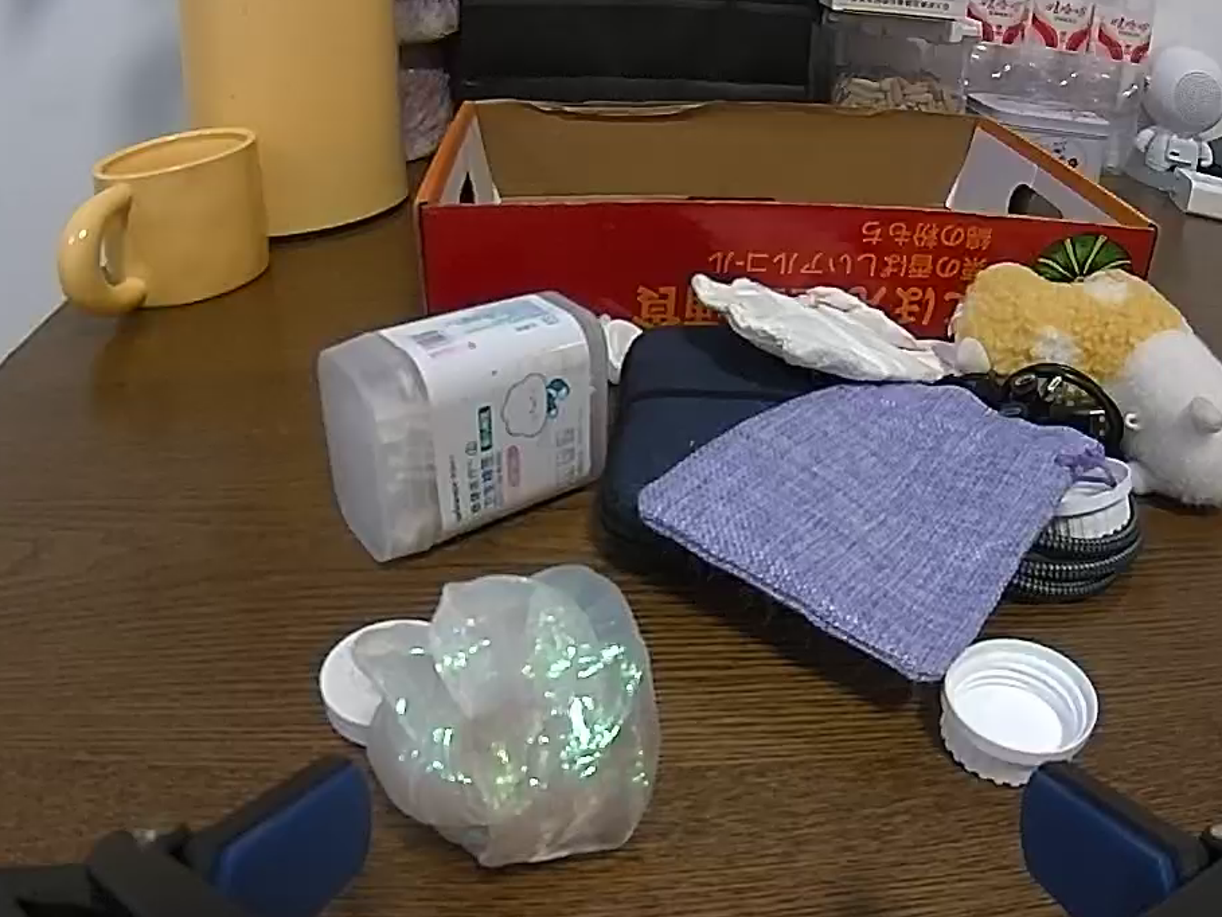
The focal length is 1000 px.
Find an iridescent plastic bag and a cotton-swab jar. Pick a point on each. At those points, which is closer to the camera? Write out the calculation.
Iridescent plastic bag: at (519, 720), depth: about 18.9 cm
Cotton-swab jar: at (463, 424), depth: about 28.6 cm
Compare the depths: 18.9 < 28.6
Answer: iridescent plastic bag
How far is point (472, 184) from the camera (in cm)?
50.6
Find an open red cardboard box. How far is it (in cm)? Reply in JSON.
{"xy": [779, 249], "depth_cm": 40.0}
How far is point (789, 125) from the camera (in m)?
0.59
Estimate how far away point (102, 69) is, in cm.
71.1
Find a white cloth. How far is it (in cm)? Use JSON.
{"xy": [819, 336], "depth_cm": 34.2}
